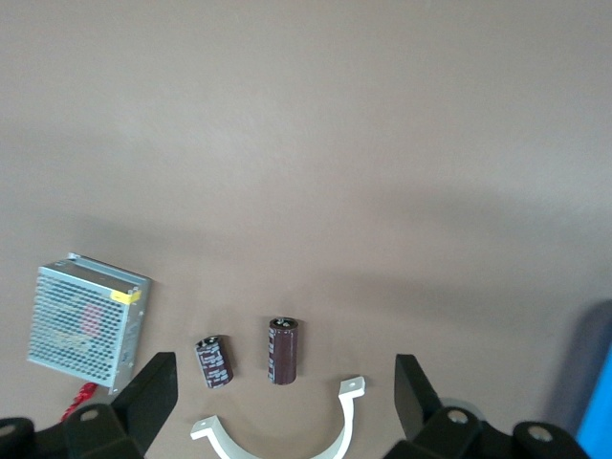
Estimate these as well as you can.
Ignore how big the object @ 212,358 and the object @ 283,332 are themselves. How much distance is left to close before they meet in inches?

Approximately 1.7 in.

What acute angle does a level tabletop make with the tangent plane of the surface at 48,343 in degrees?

Approximately 1°.

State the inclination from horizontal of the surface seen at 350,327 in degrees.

Approximately 0°.

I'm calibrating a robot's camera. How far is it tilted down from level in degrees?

Approximately 79°.

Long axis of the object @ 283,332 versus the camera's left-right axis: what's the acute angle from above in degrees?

Approximately 89°.

